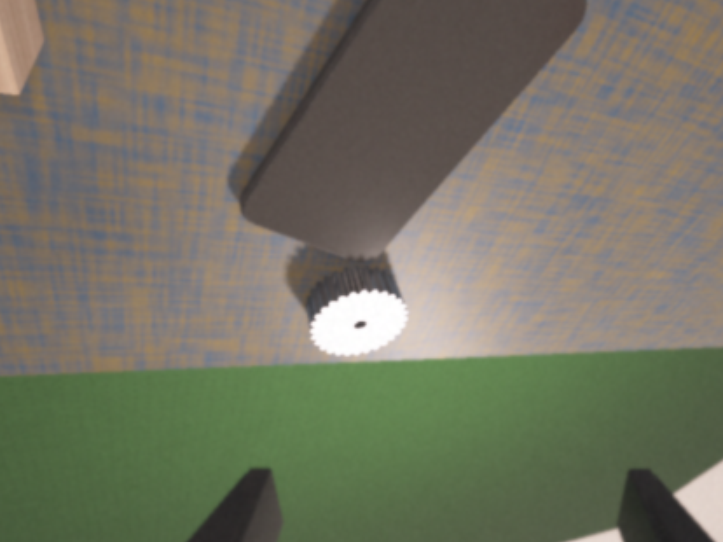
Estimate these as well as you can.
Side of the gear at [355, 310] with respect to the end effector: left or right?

Left.

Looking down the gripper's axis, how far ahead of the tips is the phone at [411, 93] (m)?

Approx. 0.131 m.

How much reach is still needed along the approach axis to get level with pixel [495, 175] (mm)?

Approx. 173 mm.

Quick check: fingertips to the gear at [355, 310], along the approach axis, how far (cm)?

Approx. 15.1 cm.

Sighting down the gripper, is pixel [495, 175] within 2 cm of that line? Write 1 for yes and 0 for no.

0

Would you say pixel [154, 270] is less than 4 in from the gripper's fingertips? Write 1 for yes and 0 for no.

0

